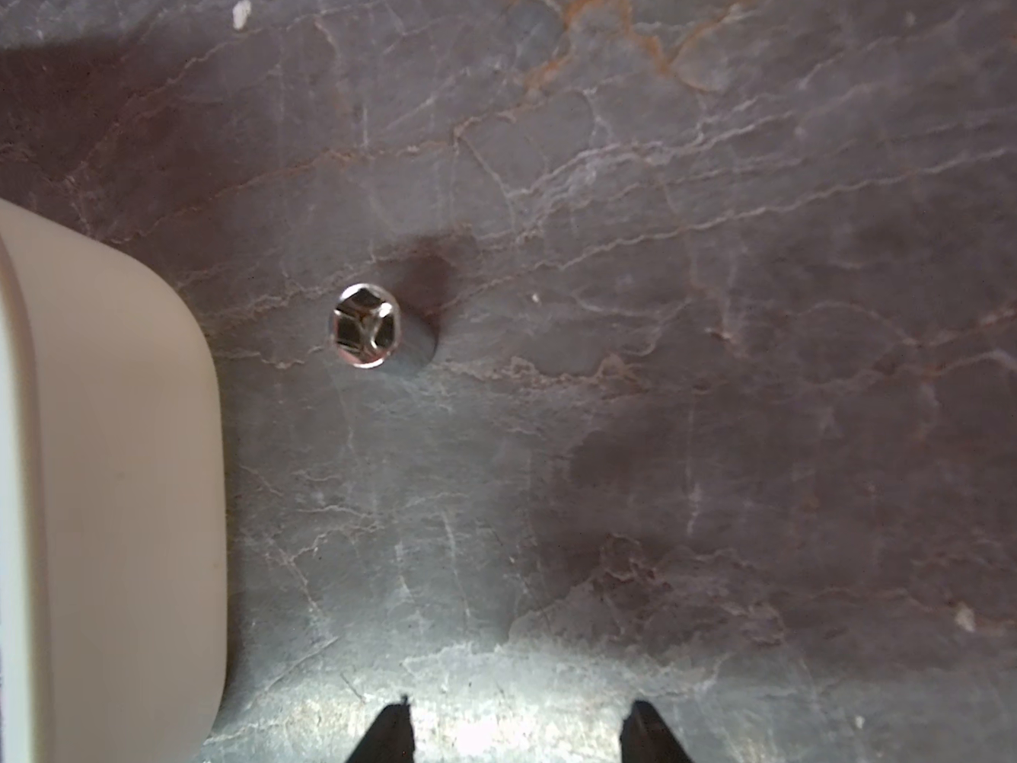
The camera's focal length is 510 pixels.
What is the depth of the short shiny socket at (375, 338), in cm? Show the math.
Real size ≈ 1.6 cm
Opposite edges: (353, 365), (401, 308)
Size in the image = √((401 - 353)² + (365 - 308)²) = 75 px
Distance = focal length × real size / size in the image = 510 × 1.6 / 75 = 10.9 cm
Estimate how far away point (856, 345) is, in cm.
11.9
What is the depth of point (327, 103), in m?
0.139
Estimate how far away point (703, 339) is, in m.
0.125
